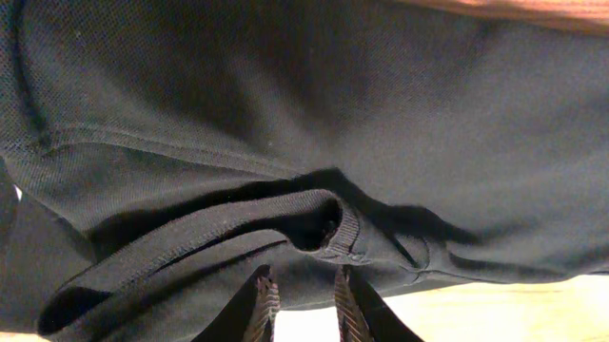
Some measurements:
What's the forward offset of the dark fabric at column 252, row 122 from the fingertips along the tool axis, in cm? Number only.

4.6

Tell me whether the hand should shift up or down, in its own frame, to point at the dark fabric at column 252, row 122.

up

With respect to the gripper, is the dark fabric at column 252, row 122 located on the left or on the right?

left

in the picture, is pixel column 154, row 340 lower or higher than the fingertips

lower

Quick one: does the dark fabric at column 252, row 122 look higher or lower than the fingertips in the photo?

higher

